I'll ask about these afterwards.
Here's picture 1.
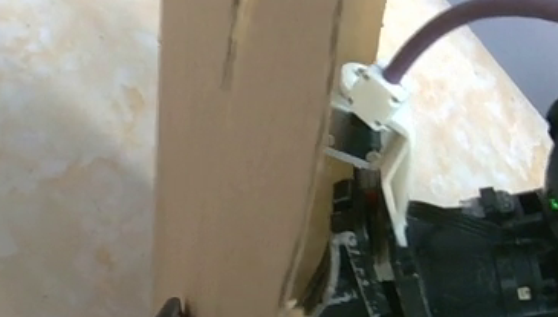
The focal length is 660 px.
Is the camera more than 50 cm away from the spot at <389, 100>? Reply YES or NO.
NO

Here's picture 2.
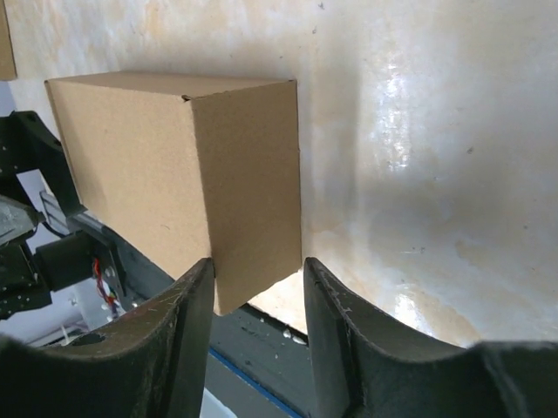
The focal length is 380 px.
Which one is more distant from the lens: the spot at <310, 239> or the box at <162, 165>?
spot at <310, 239>

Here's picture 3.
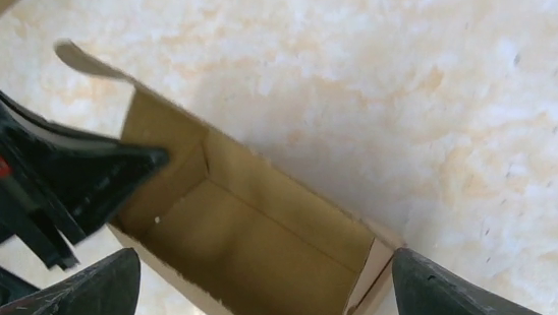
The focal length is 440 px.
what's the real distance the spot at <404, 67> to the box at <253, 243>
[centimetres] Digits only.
17.9

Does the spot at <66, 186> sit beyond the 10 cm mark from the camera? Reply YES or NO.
YES

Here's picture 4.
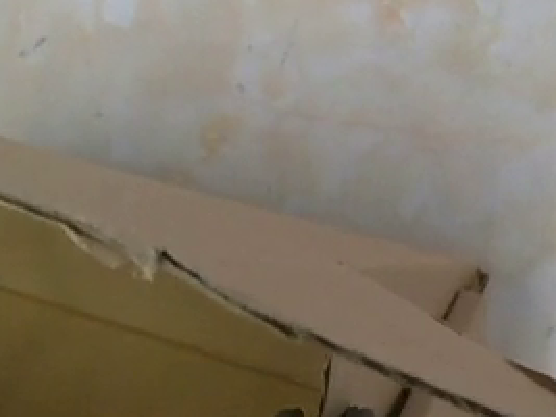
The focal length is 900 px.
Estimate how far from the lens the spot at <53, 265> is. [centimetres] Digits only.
26.1

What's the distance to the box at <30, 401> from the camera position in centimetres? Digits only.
25.1

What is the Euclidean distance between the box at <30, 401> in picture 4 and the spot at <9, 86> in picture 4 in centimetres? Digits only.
10.5

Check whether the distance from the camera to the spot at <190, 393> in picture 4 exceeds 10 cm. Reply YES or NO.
YES

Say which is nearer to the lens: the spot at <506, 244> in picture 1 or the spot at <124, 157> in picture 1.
spot at <506, 244> in picture 1

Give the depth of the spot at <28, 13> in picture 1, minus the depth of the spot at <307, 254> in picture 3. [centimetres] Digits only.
7.3

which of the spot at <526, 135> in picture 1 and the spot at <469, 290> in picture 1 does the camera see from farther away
spot at <526, 135> in picture 1

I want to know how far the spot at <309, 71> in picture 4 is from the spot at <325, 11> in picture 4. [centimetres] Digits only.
1.8

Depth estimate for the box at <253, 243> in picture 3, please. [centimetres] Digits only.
34.4

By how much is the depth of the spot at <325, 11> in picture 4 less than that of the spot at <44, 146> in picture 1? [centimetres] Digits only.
10.4

